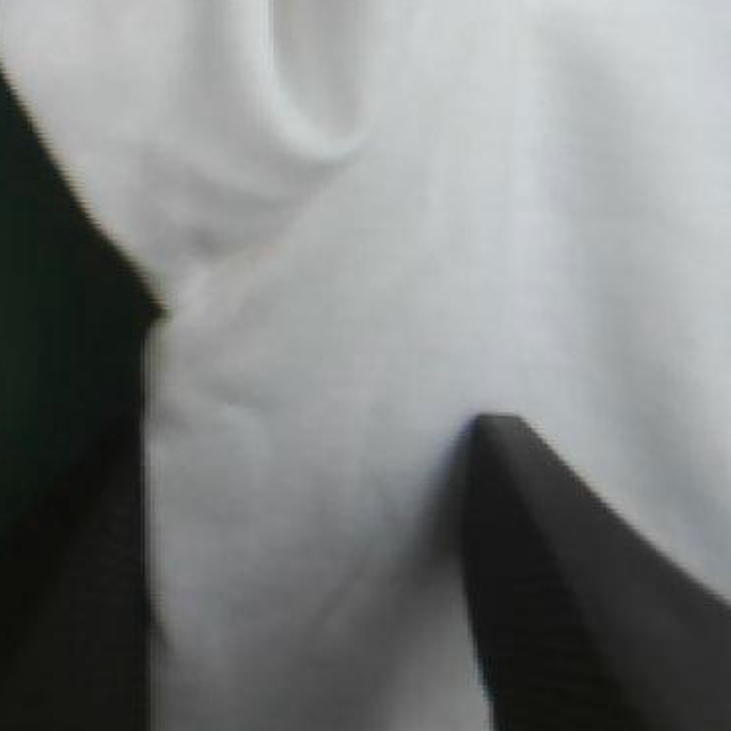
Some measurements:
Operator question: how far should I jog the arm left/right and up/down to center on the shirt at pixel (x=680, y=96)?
Right 4.7 cm; up 4.2 cm.

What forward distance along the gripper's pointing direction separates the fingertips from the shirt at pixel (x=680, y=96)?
2.6 cm.

